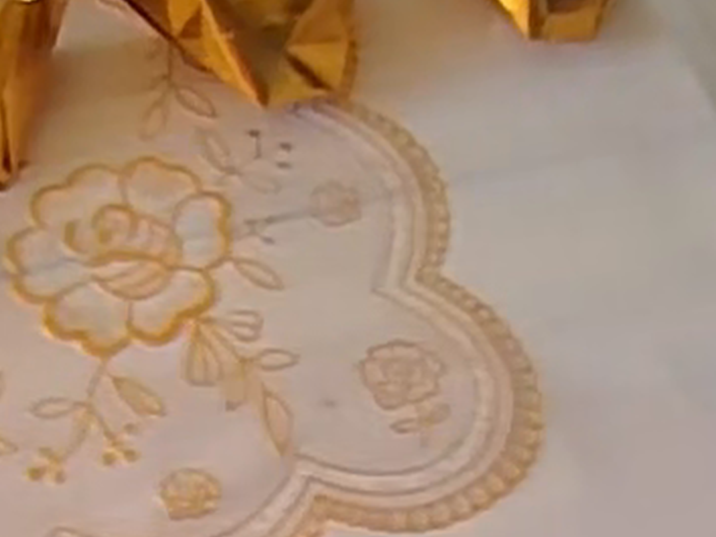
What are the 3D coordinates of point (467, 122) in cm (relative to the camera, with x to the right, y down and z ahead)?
(3.9, -5.2, 51.7)

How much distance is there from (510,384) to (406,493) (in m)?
0.054

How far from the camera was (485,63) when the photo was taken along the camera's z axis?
0.531 m

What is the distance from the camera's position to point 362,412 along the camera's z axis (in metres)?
0.443

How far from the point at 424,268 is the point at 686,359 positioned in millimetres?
90

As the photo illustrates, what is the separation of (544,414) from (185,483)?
0.387 feet

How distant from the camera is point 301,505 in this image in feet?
1.392

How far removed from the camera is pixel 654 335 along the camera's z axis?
476 millimetres

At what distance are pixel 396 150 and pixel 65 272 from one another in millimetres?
125

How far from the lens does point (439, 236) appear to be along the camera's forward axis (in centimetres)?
48.6

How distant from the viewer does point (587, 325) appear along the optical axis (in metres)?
0.475

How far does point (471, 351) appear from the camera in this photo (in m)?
0.462

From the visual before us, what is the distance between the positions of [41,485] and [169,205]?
11.1cm

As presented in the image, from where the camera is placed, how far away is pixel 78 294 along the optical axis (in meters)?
0.450

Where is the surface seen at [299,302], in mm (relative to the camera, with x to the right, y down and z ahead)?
(-20, 11, 463)

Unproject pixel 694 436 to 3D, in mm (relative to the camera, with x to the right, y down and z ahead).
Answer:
(107, 54, 460)

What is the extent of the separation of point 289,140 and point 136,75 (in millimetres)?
60

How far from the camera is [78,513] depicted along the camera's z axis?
0.412 meters
